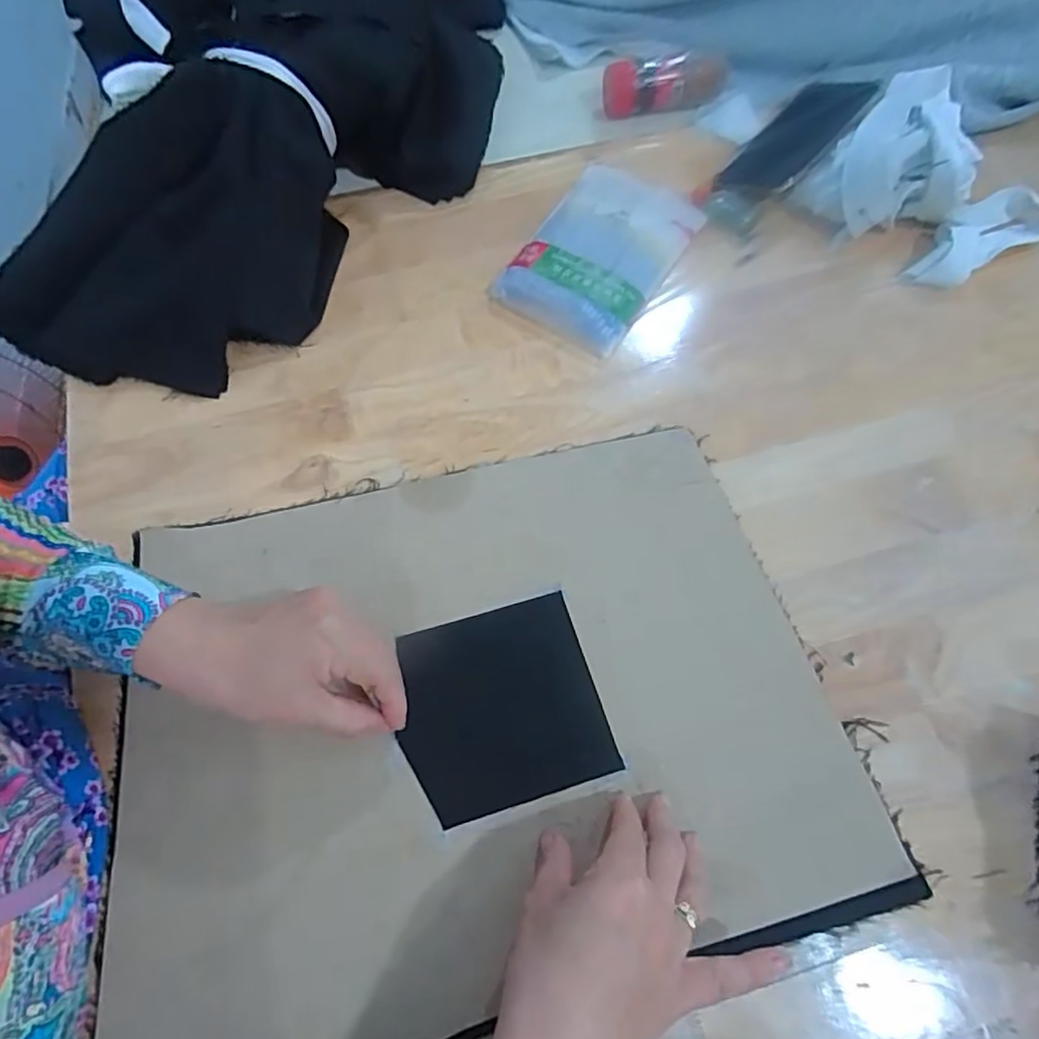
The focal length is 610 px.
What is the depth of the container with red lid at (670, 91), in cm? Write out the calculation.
Edge pixels: (601, 92), (726, 73)
Actual size parallel to the image plane ≈ 12.0 cm
Size in pixels = sqrt((726 - 601)^2 + (92 - 73)^2) = 126 px
Distance from the camera = focal length * actual size / size in pixels = 610 * 12.0 / 126 = 58.1 cm
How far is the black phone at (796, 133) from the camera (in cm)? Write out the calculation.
Edge pixels: (712, 189), (880, 84)
Actual size parallel to the image plane ≈ 17.1 cm
Size in pixels = sqrt((880 - 712)^2 + (189 - 84)^2) = 198 px
Distance from the camera = focal length * actual size / size in pixels = 610 * 17.1 / 198 = 52.7 cm
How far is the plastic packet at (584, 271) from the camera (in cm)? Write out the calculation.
Edge pixels: (661, 187), (555, 334)
Actual size parallel to the image plane ≈ 15.1 cm
Size in pixels = sqrt((661 - 555)^2 + (334 - 187)^2) = 181 px
Distance from the camera = focal length * actual size / size in pixels = 610 * 15.1 / 181 = 50.9 cm
